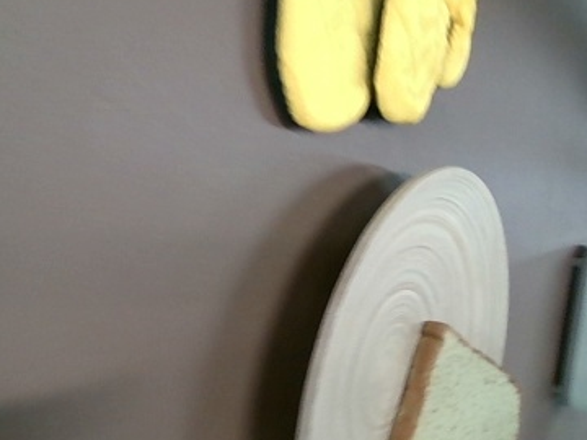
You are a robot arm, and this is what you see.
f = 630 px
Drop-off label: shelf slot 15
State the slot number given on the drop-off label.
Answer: Slot 15
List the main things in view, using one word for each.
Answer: Bread, plate, mitts
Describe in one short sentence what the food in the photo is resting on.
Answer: The slice of bread is on a round, pale plate.
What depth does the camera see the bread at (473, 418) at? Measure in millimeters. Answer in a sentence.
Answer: The bread at (473, 418) sits about 483 mm away.
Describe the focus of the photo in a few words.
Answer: Soft and slightly blurry
